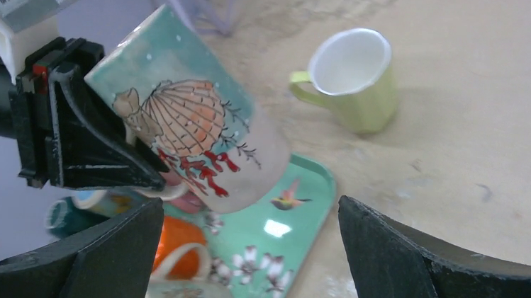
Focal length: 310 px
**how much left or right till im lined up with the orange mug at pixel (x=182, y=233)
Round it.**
Left 9 centimeters.

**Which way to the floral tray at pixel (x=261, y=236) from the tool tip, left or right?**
Right.

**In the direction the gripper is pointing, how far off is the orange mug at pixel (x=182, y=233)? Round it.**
14 centimeters.

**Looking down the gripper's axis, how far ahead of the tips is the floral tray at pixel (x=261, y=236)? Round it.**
13 centimeters.

